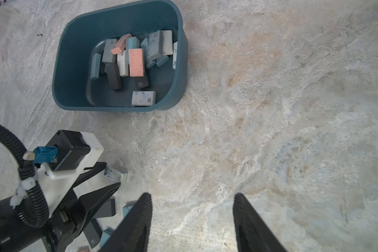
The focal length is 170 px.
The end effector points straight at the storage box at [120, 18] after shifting 0.132 meters left and 0.086 meters up.
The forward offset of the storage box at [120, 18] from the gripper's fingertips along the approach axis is 0.267 meters.
